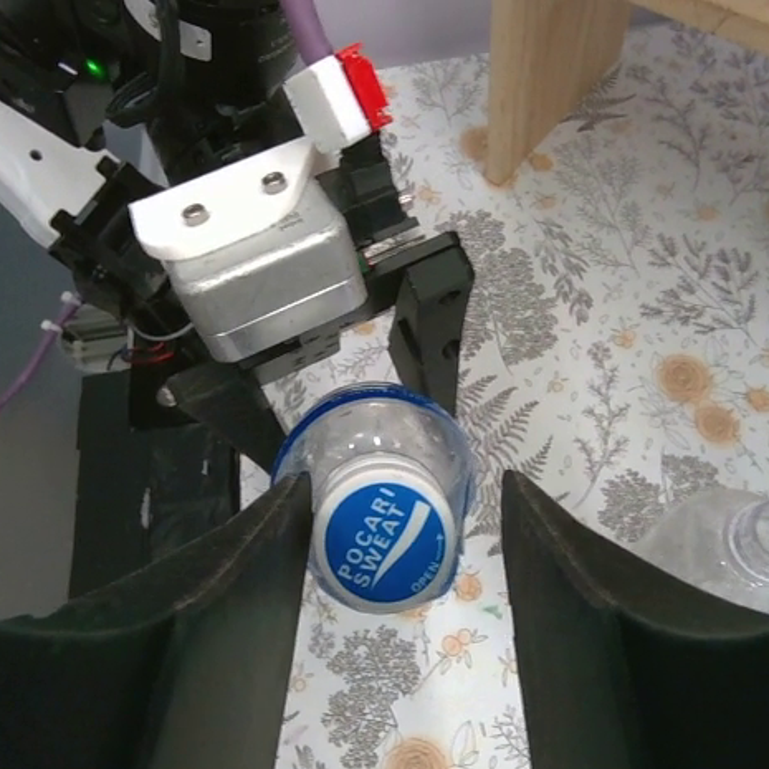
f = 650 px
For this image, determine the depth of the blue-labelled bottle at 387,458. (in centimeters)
14.2
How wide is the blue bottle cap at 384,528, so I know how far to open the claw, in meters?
0.030
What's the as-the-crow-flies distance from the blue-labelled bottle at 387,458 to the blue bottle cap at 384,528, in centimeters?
1.5
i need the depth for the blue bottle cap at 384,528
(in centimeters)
13.5
